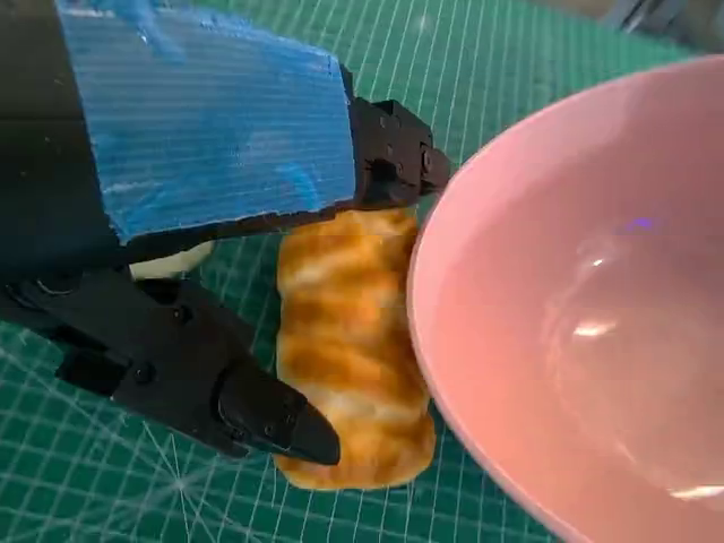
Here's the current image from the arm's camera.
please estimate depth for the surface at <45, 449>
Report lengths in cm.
Estimated at 16 centimeters.

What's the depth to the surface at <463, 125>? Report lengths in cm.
That's 26 centimeters.

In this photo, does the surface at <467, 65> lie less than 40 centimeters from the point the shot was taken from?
yes

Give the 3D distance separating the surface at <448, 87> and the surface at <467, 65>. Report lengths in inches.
Straight line: 1 inch.

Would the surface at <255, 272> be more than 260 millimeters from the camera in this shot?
no

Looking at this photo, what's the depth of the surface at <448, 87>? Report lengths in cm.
It's 27 centimeters away.

